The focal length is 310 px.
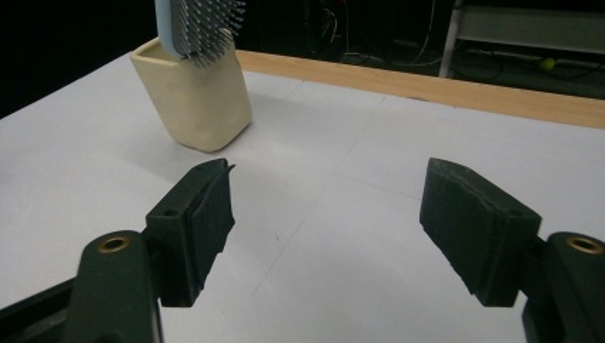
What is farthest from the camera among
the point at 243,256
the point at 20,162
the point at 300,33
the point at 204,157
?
the point at 300,33

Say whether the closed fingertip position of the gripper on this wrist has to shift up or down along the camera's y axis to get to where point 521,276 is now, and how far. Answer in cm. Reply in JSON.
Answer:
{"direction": "down", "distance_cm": 1.7}

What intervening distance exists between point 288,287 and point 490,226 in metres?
0.174

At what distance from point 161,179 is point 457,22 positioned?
152.1 cm

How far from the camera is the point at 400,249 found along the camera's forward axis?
23.1cm

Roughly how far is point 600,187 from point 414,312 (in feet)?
0.625

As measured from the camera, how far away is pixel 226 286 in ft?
0.746

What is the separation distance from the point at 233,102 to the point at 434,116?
0.219m

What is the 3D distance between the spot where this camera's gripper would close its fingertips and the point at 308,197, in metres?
0.168

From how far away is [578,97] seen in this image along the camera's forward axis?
0.361 m

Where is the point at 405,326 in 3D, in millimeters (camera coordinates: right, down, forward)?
(65, 97, 193)

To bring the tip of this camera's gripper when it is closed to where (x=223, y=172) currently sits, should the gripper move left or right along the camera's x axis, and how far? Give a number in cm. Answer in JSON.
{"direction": "left", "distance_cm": 3.3}

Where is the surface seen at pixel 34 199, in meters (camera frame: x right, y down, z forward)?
(-0.280, 0.030, 0.323)

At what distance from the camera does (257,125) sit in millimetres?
372

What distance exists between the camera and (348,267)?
226 millimetres

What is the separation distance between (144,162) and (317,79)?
27.2 centimetres

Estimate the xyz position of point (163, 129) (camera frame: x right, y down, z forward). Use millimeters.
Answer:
(-175, -53, 391)

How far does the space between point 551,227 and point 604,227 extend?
0.111ft

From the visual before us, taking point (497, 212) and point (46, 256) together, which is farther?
point (46, 256)

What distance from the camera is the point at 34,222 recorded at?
11.77 inches

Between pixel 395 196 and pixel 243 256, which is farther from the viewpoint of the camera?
pixel 395 196

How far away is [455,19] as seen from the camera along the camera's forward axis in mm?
1379

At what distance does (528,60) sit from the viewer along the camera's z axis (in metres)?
1.670

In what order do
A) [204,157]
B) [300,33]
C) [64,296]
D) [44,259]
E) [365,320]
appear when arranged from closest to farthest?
[64,296] → [365,320] → [44,259] → [204,157] → [300,33]

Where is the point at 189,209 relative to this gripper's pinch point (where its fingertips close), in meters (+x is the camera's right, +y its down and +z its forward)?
(-0.035, 0.002, -0.039)

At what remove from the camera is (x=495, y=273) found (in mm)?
72

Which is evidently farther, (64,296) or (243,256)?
(243,256)
